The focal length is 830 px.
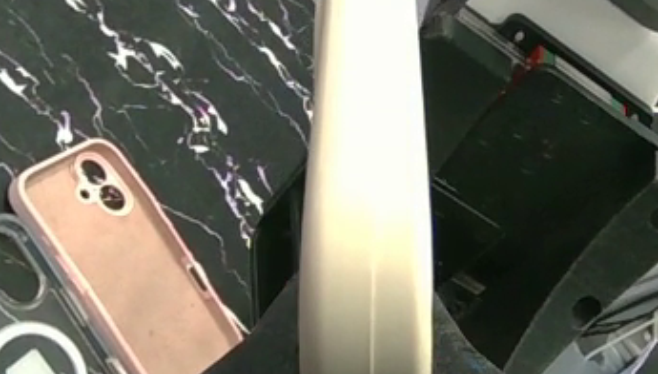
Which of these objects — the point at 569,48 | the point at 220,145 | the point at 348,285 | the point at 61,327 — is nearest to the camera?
the point at 348,285

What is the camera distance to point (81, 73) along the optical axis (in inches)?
19.53

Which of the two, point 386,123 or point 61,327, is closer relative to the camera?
point 386,123

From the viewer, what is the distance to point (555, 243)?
22.0 centimetres

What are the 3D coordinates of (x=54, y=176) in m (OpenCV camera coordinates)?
(-0.145, -0.006, 0.447)

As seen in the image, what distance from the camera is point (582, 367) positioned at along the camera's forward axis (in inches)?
33.42

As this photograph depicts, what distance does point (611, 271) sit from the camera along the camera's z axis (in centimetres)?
21.3

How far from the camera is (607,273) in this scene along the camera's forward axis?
8.39 inches

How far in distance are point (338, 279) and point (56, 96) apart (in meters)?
0.432

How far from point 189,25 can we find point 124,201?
0.173m

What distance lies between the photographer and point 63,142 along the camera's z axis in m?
0.465

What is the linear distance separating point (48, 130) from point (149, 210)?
71mm

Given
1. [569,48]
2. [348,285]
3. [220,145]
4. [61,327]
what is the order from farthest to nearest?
[220,145] → [61,327] → [569,48] → [348,285]

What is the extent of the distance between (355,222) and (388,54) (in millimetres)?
26

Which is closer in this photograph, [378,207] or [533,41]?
[378,207]

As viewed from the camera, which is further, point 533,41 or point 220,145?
point 220,145

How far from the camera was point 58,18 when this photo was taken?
1.644ft

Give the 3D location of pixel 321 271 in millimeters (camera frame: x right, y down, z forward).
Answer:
(-1, 8, 78)

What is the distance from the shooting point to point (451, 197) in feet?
0.735

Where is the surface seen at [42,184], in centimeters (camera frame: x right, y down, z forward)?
(-14.8, -0.1, 43.9)

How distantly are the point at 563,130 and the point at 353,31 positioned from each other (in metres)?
0.123

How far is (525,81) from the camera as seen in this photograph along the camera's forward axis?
0.203 meters

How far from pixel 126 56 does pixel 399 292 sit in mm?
485
